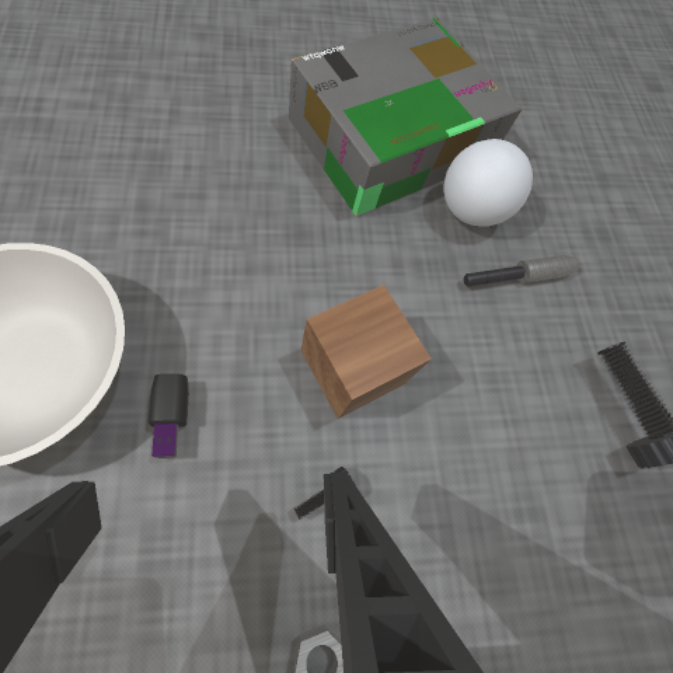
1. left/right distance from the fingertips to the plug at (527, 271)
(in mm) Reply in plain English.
Relative to the jaws, the side-to-side position of the plug at (527, 271) is 131 mm right.
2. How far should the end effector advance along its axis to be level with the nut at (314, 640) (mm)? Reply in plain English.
Ignoring sideways offset, the nut at (314, 640) is ahead of the fingertips along the gripper's axis by 13 mm.
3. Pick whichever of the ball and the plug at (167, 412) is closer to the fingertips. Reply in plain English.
Between the ball and the plug at (167, 412), the closer to the fingers is the plug.
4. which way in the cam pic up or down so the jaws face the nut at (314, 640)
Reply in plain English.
Judging by the wrist camera, the tool tip reaches alignment with the nut at (314, 640) by moving down.
